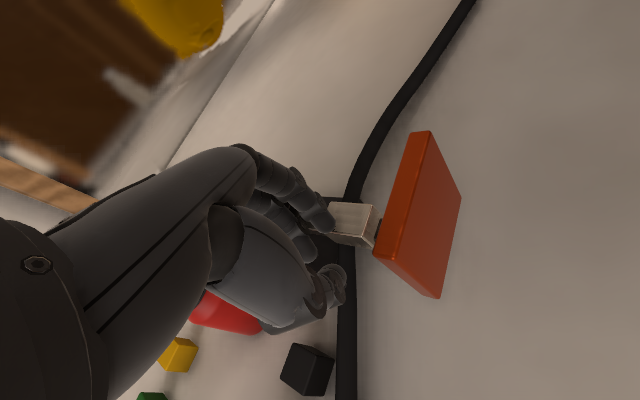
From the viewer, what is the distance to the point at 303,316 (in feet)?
0.348

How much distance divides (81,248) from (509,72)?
34.0 centimetres

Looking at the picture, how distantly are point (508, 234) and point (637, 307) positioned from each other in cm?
7.0

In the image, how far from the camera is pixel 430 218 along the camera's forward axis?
0.143 meters

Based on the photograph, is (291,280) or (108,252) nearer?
(108,252)

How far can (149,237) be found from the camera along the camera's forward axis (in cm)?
6.2

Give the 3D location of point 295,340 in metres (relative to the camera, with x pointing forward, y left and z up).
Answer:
(0.257, 0.023, -0.130)

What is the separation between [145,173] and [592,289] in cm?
85.2

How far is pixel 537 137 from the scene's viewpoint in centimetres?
22.1

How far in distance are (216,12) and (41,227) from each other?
74.6 centimetres

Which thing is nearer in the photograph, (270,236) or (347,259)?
(270,236)

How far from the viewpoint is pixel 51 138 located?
23.54 inches

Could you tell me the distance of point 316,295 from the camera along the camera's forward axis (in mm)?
113

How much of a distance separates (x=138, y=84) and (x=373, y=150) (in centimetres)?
71.8

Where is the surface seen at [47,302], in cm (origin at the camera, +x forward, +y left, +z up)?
(4.3, 4.3, -1.6)

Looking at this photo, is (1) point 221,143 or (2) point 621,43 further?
(1) point 221,143

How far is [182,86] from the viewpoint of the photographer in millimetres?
792

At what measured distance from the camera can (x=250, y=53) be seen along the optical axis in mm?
835

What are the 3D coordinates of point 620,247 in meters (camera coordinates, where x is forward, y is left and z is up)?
(0.162, -0.176, -0.028)

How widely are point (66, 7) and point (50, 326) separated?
2.887ft

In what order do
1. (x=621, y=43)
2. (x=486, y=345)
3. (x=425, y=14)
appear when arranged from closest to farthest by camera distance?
(x=486, y=345)
(x=621, y=43)
(x=425, y=14)

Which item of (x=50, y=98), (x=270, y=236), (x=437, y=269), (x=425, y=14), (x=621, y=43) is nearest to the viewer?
(x=270, y=236)

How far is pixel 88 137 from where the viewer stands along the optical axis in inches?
25.33
